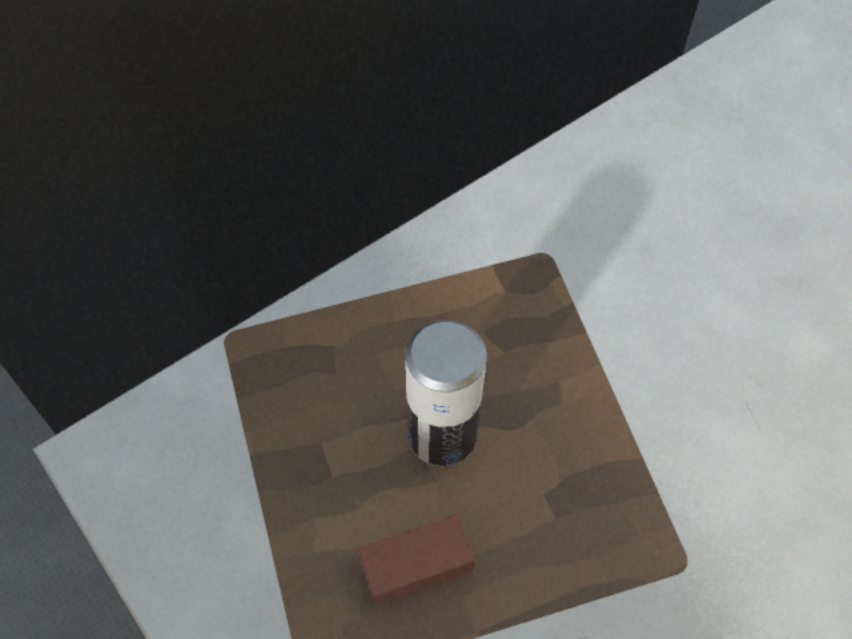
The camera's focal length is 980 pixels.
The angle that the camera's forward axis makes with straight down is 31°.
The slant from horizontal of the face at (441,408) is 90°.
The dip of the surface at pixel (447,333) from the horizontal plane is 0°.
